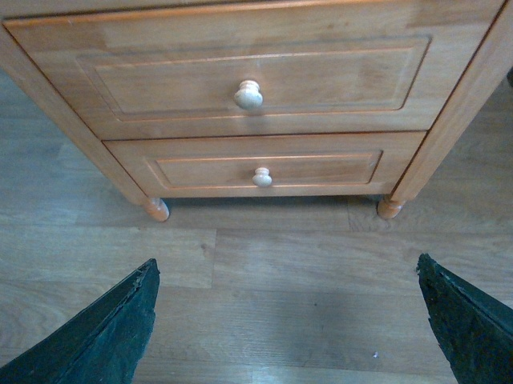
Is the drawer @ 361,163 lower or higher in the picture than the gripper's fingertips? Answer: The drawer @ 361,163 is higher in the picture.
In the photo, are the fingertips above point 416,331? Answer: Yes.
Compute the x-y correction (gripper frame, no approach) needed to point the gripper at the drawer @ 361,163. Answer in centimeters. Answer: The gripper should go 12.1 cm right and 9.5 cm down.
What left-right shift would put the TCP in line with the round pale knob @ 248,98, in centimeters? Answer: Approximately 1.6 cm left.
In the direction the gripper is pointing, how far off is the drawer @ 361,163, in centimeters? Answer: 29.1 cm along the approach axis.
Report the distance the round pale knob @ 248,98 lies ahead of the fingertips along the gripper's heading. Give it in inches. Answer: The round pale knob @ 248,98 is 8.2 in ahead.
